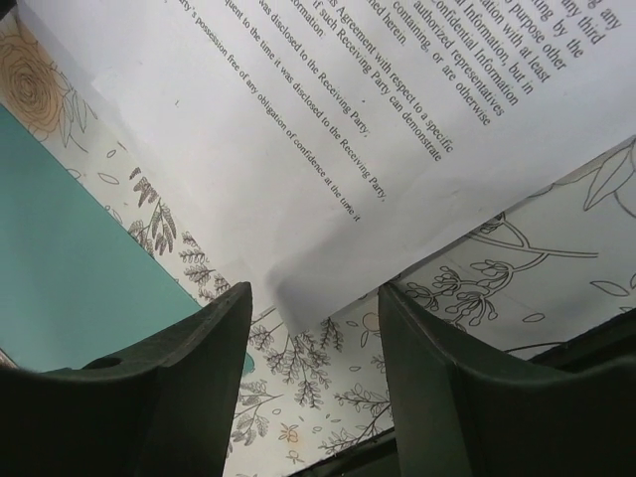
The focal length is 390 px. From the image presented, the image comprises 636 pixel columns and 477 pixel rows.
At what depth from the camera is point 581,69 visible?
0.100 metres

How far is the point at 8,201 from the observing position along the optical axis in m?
0.224

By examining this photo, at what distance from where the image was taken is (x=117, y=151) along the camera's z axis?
17.6cm

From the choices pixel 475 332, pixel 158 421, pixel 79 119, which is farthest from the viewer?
pixel 79 119

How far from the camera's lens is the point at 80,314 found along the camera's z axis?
0.242 meters

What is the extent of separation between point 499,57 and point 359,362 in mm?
126

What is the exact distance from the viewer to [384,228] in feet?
0.459

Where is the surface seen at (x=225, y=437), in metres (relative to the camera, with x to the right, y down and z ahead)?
(-0.026, 0.054, 0.107)

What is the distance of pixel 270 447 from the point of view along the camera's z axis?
0.222 m

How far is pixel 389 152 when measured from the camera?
0.128 m

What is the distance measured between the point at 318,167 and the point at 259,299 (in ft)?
0.230

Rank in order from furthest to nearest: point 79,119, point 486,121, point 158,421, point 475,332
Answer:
point 79,119 → point 475,332 → point 486,121 → point 158,421

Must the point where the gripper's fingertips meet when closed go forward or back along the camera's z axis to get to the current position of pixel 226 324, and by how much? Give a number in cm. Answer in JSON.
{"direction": "back", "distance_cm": 4.3}

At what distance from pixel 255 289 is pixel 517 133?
11.9 cm

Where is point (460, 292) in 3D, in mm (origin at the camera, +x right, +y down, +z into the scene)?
(51, 18, 140)

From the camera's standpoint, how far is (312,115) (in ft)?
0.439

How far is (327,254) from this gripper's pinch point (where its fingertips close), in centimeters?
1.6

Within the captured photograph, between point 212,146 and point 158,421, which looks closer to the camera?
point 158,421

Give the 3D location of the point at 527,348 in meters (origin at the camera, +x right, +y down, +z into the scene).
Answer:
(0.075, 0.038, 0.138)

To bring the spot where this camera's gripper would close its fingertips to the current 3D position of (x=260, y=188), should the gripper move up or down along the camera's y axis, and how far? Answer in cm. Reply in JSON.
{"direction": "up", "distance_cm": 4.1}

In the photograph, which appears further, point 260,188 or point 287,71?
point 260,188

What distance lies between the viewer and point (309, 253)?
157 millimetres

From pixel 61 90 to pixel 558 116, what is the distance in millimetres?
199

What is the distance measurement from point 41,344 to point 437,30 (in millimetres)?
319

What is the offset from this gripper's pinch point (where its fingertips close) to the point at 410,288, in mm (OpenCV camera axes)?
(36, -2, -3)

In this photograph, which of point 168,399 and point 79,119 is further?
point 79,119

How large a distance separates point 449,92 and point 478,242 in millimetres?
49
